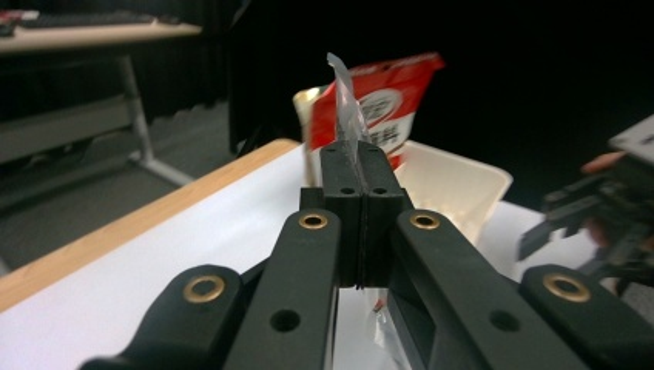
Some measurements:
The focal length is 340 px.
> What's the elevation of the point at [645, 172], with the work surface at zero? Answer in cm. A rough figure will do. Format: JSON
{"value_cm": 15}
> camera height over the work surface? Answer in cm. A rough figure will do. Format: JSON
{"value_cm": 27}
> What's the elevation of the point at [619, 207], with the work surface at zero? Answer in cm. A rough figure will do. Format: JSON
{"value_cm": 11}
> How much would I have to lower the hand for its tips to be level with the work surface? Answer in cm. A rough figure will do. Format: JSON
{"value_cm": 22}
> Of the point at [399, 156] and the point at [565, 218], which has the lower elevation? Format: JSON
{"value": "point at [399, 156]"}
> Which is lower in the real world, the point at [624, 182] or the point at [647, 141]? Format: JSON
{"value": "point at [624, 182]"}
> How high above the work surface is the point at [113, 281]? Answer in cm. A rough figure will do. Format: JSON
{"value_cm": 0}
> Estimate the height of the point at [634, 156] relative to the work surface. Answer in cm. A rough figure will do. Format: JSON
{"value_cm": 16}
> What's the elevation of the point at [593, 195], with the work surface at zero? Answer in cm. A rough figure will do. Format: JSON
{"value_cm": 11}
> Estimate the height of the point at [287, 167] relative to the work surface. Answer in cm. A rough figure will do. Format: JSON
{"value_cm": 0}
